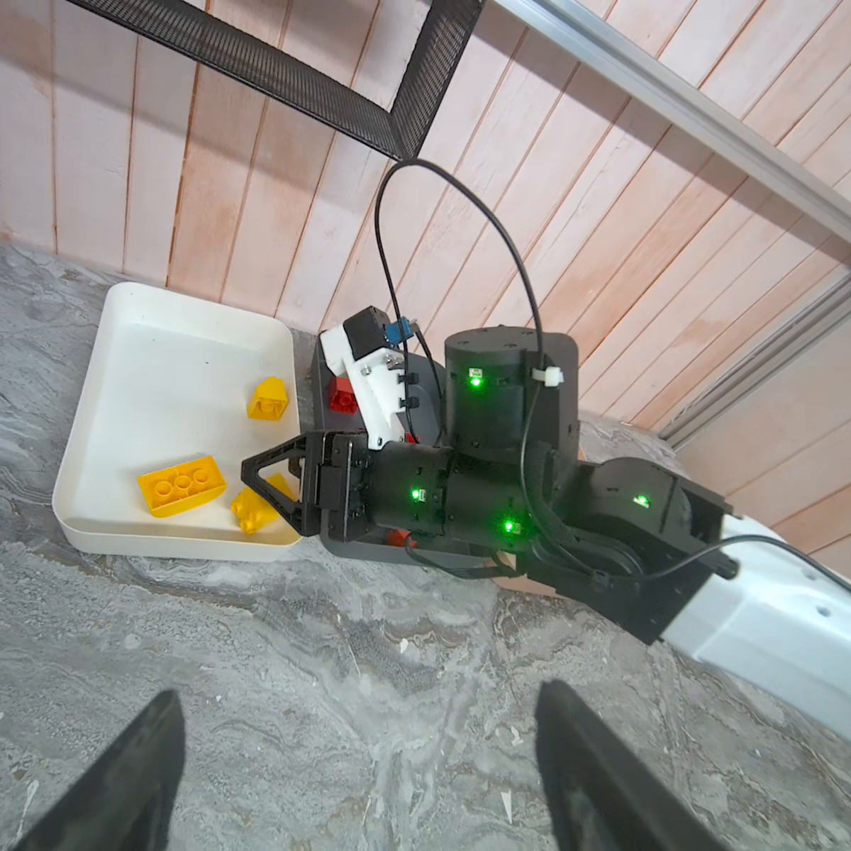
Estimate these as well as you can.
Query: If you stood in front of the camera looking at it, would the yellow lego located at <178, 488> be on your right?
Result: yes
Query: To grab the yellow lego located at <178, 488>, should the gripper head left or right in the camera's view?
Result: left
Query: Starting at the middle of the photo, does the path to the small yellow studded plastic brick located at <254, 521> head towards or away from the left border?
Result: towards
